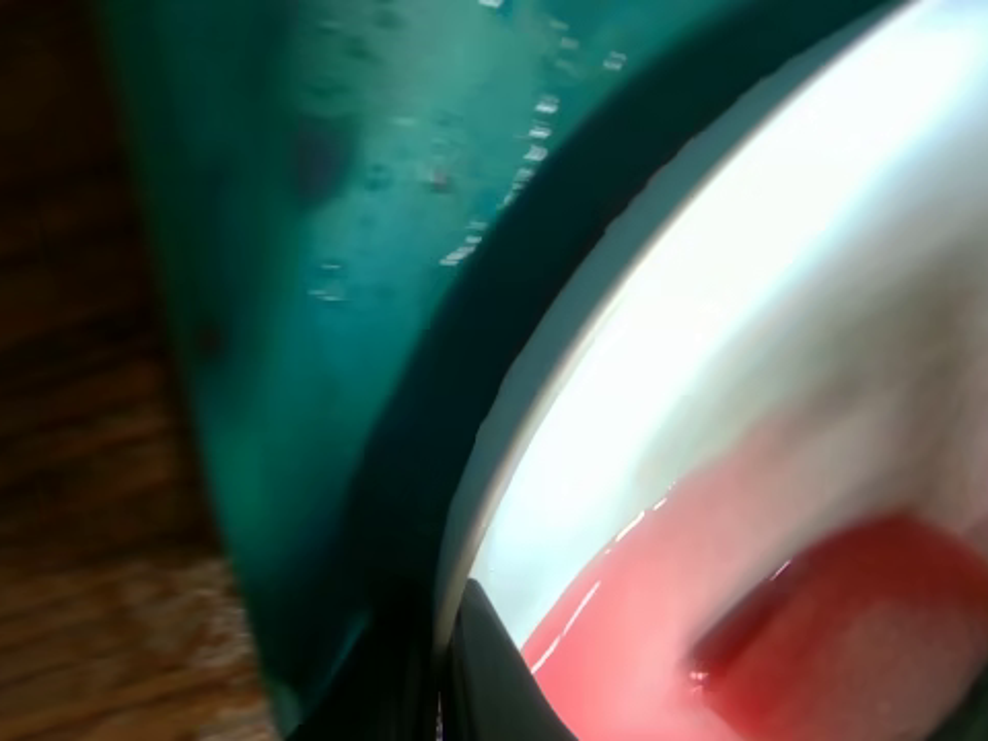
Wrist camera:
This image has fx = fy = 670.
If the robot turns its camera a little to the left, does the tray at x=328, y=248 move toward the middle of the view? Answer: yes
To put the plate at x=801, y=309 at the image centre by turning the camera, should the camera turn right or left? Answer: right
